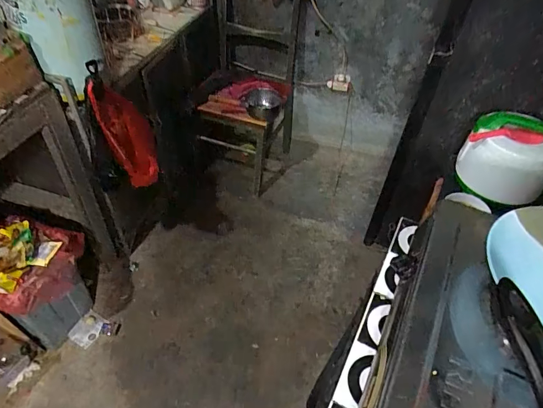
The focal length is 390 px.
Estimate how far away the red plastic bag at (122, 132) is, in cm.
107.8
